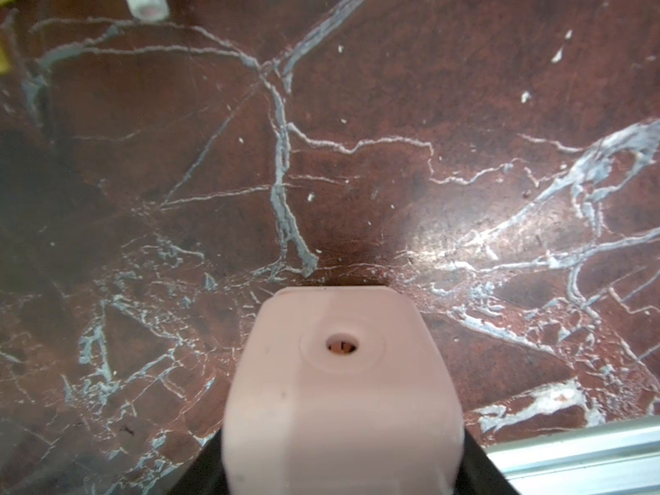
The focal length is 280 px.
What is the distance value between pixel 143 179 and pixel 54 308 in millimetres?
92

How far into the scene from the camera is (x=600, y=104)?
100 mm

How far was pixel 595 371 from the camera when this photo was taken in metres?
0.132

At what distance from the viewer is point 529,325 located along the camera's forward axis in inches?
5.06

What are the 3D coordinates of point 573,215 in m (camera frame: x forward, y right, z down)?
(0.112, 0.102, -0.012)

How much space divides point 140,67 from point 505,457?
25.3 centimetres

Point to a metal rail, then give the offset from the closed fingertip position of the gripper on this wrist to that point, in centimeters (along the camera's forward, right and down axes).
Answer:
[630, 441], offset (4.5, 15.5, 4.6)

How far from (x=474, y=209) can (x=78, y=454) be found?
27.9 cm

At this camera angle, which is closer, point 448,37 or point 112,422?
point 448,37

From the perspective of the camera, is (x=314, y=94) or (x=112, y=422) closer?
(x=314, y=94)

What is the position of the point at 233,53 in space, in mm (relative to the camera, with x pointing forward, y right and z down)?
(109, -37, -71)

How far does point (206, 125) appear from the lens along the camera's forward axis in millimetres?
118

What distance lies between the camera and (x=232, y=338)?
0.149 m

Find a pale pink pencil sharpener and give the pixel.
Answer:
(341, 385)

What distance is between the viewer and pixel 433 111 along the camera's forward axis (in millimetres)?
107

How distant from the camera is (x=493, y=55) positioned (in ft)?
0.325

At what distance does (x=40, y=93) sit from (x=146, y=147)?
4.8 cm

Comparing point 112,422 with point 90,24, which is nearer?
point 90,24

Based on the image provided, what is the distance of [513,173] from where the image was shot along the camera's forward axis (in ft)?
0.361
